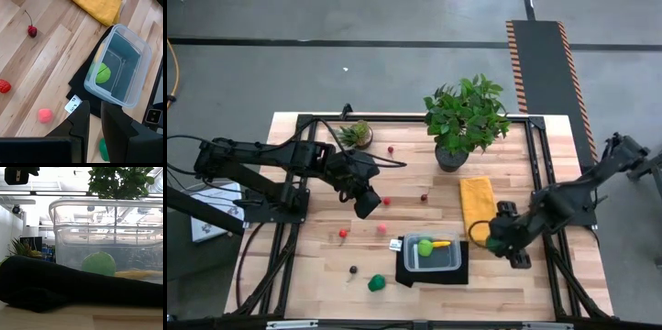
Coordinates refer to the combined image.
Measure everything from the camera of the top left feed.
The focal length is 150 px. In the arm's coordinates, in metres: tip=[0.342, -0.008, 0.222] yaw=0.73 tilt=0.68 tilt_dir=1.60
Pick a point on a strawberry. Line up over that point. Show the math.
Strawberry: at (3, 85)
Spot straight below the gripper: (38, 106)
Error right in the picture: about -0.071 m
Error up in the picture: about 0.039 m
Picture right, in the arm's axes = (cos(yaw), sin(yaw)) = (cos(0.73), sin(0.73)) = (0.745, 0.667)
Picture up, in the arm's axes = (-sin(yaw), cos(yaw)) = (-0.667, 0.745)
Move = error right * picture right + error up * picture up = -0.071 * (0.745, 0.667) + 0.039 * (-0.667, 0.745) = (-0.079, -0.018) m
New position = tip + move = (0.342, -0.008) + (-0.079, -0.018) = (0.263, -0.026) m
Length of the move = sqrt((-0.079)^2 + (-0.018)^2) = 0.081 m
Already lined up (within 0.02 m)? 0.081 >= 0.02, so no
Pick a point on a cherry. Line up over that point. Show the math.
Cherry: at (32, 30)
Spot straight below the gripper: (38, 106)
Error right in the picture: about -0.026 m
Error up in the picture: about 0.161 m
Picture right, in the arm's axes = (cos(yaw), sin(yaw)) = (cos(0.73), sin(0.73)) = (0.745, 0.667)
Picture up, in the arm's axes = (-sin(yaw), cos(yaw)) = (-0.667, 0.745)
Move = error right * picture right + error up * picture up = -0.026 * (0.745, 0.667) + 0.161 * (-0.667, 0.745) = (-0.127, 0.103) m
New position = tip + move = (0.342, -0.008) + (-0.127, 0.103) = (0.215, 0.095) m
Length of the move = sqrt((-0.127)^2 + 0.103^2) = 0.164 m
Already lined up (within 0.02 m)? 0.164 >= 0.02, so no
